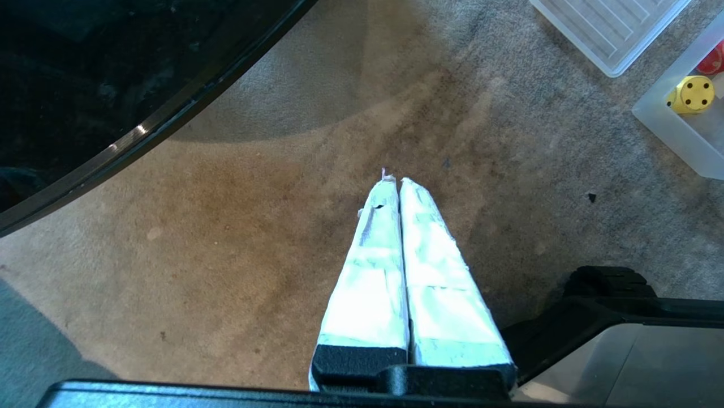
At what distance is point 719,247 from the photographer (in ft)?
1.888

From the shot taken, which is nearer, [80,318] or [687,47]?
[687,47]

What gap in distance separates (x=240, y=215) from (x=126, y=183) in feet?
0.637

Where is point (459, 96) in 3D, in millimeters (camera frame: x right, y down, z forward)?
(154, -179, 567)

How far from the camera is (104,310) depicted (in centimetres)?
62.7

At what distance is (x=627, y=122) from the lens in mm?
562

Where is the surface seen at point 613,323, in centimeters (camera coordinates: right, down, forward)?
(23.7, 10.4, 33.9)

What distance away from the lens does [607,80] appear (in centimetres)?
55.7

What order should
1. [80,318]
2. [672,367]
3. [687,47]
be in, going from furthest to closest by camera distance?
1. [80,318]
2. [687,47]
3. [672,367]

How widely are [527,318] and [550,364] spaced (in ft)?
0.872

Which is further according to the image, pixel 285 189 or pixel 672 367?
pixel 285 189

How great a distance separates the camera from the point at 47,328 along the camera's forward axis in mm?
640

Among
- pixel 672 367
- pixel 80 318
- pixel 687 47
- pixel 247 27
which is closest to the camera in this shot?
pixel 247 27

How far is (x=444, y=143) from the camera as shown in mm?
575

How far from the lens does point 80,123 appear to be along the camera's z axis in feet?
0.446

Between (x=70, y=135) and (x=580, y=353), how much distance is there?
412mm

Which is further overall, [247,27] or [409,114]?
[409,114]

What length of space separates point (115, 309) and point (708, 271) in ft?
3.219

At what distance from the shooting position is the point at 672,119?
0.498 metres

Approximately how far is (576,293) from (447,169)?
267 millimetres

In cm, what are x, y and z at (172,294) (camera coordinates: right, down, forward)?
(-31.7, 14.1, 61.6)

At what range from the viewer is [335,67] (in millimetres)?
569

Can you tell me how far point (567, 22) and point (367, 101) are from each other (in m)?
0.326
